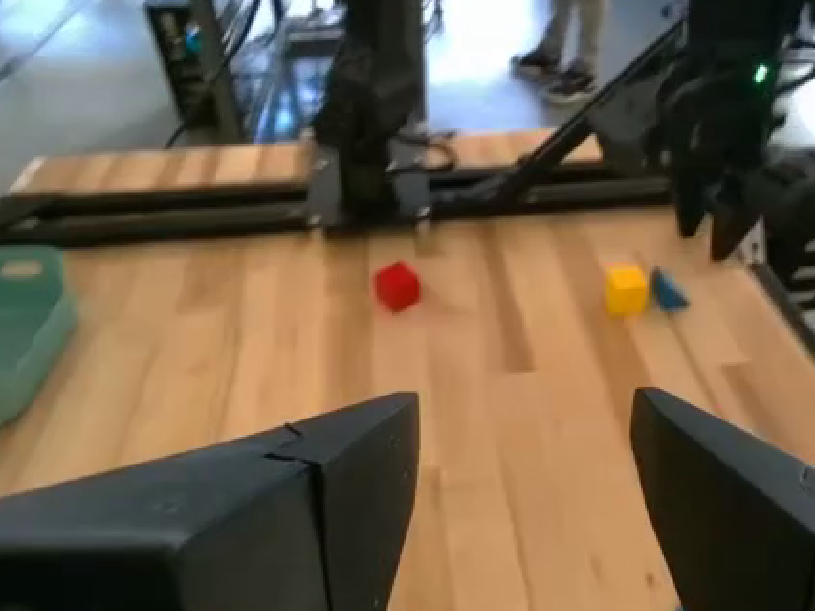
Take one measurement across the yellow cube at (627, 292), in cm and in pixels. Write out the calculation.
Real span ≈ 4.3 cm
Edge pixels: (627, 267), (627, 315)
Span in pixels = 315 - 267 = 48 px
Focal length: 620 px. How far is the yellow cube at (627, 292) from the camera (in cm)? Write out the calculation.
Depth = focal length * real span / span in pixels = 620 * 4.3 / 48 = 55.5 cm
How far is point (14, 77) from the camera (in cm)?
300.3
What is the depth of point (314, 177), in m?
0.674
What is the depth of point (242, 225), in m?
0.631
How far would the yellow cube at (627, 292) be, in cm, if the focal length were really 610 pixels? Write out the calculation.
Depth = focal length * real span / span in pixels = 610 * 4.3 / 48 = 54.6 cm
